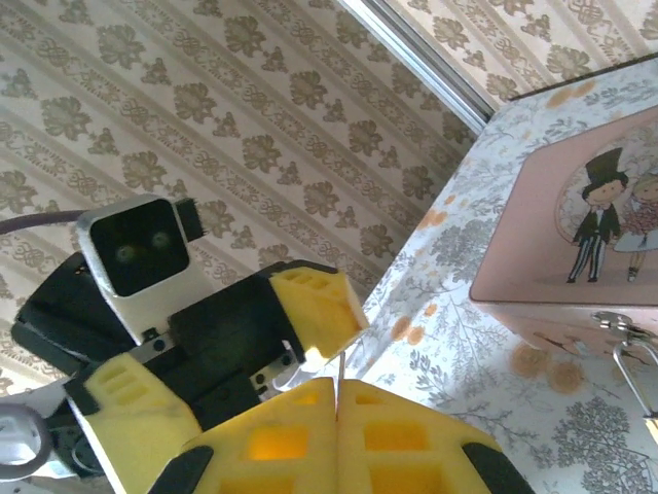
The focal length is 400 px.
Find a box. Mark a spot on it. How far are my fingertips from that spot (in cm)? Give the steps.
Where the fingertips would meet: at (337, 399), depth ~ 9.3 cm
Box: at (568, 273), depth ~ 28.1 cm
Forward = object depth - fingertip depth = 28.1 - 9.3 = 18.8 cm
Right of the fingertips ~ 16.5 cm
Down from the fingertips ~ -1.7 cm
Distance = sqrt(forward**2 + right**2 + down**2) = sqrt(18.8**2 + 16.5**2 + (-1.7)**2) = 25.1 cm
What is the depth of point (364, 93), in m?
0.74
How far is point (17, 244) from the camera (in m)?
0.62
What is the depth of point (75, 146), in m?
0.63
